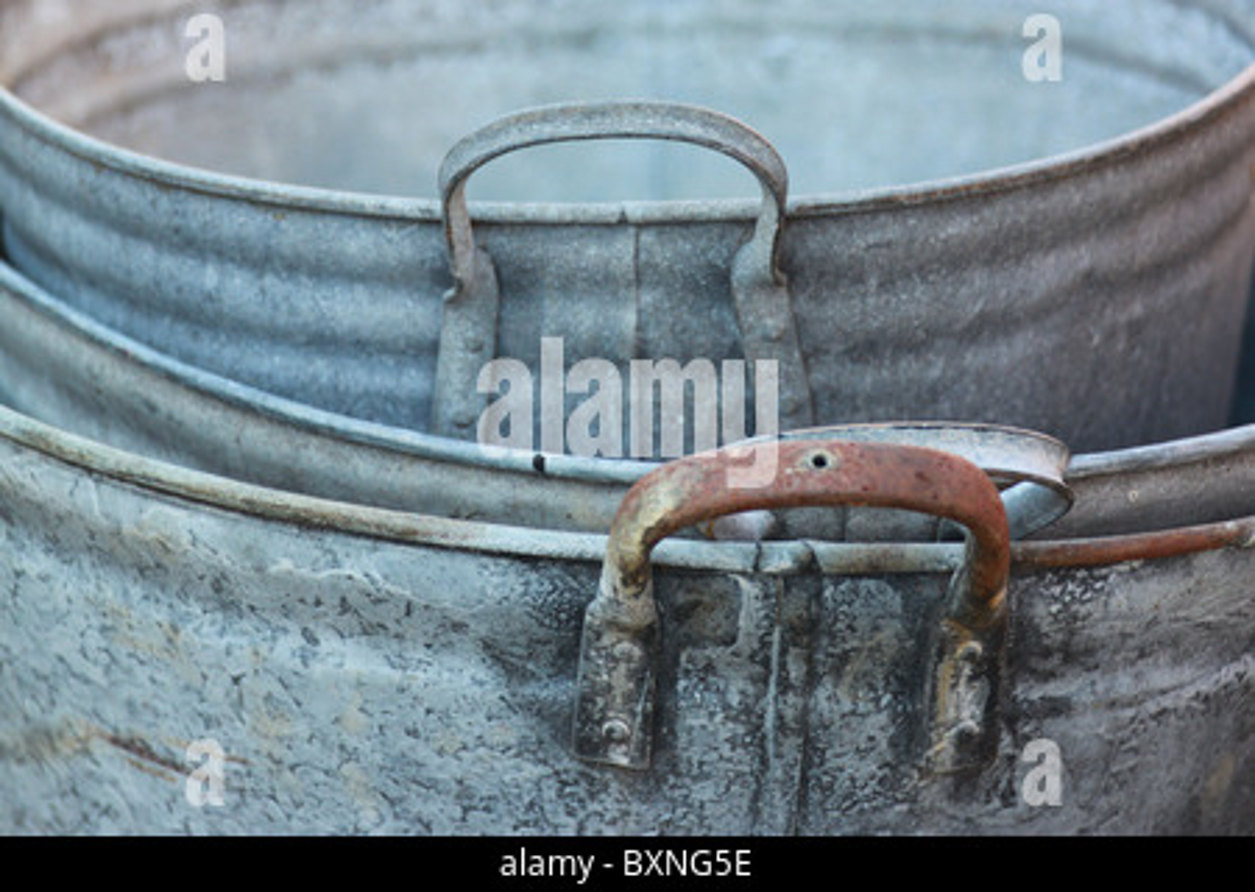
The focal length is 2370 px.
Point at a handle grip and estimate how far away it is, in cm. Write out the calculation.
Pixel: (793, 486)
Endpoints: (587, 614), (1005, 547)
Apparent span = sqrt((1005 - 587)**2 + (614 - 547)**2) = 423 px
Actual span ~ 13.5 cm
Distance = focal length * actual span / apparent span = 2370 * 13.5 / 423 = 75.6 cm
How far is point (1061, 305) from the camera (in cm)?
97.5
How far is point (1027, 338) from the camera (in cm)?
97.4
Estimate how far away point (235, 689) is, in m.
0.826
